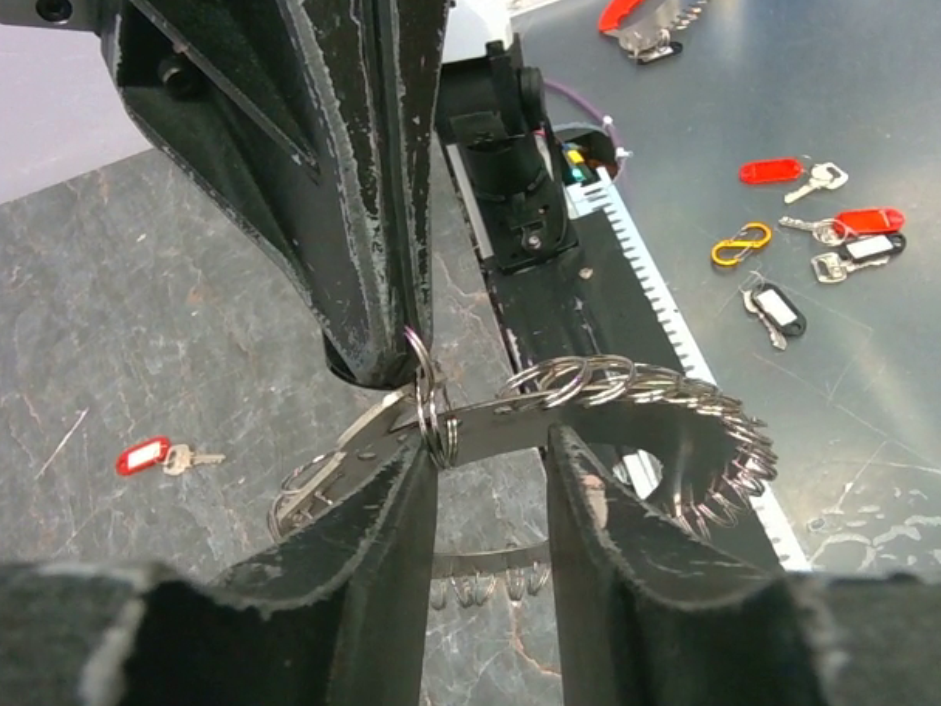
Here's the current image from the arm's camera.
### Is 'go right' good advice for getting the gripper to the yellow hook seen at (742, 243), judging by the camera view?
Yes

### Is the strip of image to the left of the dark tag seen at (776, 308) wider than the strip to its right?
Yes

### If you covered the half of the photo that doesn't show the yellow hook seen at (742, 243), which half would stay visible, right or left?
Right

